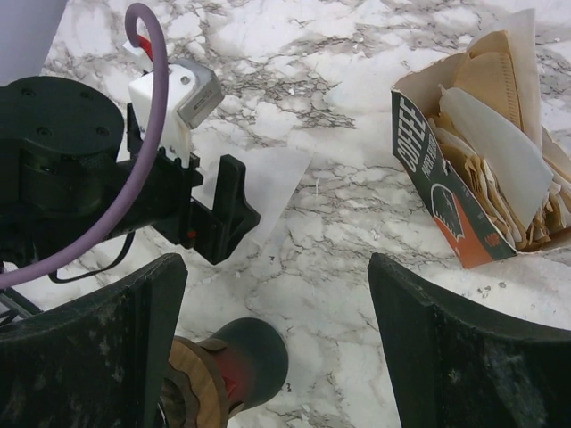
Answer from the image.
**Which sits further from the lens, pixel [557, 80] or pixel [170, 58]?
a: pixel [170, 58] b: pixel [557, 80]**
a

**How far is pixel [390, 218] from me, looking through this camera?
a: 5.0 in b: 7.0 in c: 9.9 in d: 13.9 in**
d

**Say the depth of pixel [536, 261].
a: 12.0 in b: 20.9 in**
a

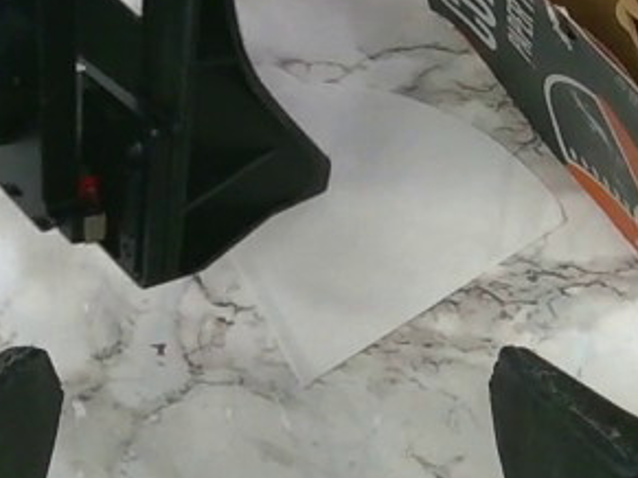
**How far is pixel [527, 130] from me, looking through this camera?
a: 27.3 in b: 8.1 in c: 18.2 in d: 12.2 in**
d

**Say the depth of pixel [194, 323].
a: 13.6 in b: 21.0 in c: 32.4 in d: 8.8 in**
a

